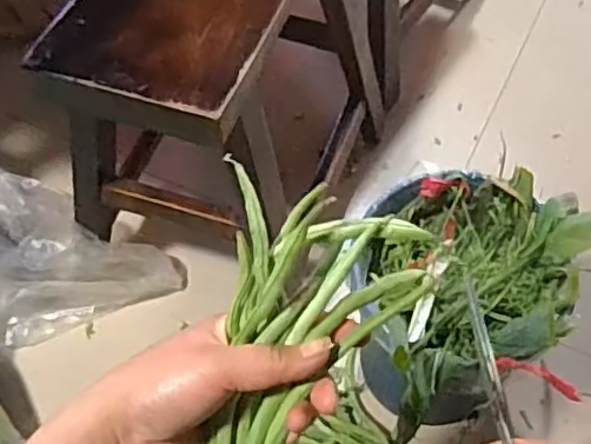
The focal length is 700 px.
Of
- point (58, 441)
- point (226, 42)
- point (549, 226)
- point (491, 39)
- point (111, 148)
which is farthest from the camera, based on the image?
point (491, 39)

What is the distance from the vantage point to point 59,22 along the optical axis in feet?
2.185

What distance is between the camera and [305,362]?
35.3 centimetres

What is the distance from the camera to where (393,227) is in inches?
14.15

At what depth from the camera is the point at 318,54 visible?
1.146m

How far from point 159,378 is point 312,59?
2.862ft

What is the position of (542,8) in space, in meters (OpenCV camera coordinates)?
(0.444, -0.382, 1.248)

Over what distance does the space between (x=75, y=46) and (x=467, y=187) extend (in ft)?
1.355

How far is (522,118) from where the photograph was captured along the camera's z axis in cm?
112.6

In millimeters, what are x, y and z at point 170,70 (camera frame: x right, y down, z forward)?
(-108, -132, 634)

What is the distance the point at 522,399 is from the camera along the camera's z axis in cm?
87.7

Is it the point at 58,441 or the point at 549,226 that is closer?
the point at 58,441

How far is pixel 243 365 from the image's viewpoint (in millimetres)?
347

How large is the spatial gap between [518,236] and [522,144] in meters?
0.406

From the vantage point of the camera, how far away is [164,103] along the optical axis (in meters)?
0.615

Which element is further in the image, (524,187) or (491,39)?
(491,39)

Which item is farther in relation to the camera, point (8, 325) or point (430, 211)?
point (8, 325)

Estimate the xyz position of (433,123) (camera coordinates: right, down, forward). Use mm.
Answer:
(226, -160, 1131)

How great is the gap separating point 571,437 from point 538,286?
277 mm

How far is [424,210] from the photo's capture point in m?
0.777

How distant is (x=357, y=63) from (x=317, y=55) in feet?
0.687

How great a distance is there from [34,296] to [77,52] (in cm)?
41.4

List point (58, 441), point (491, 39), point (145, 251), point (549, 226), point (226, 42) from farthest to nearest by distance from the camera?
point (491, 39) > point (145, 251) > point (549, 226) > point (226, 42) > point (58, 441)
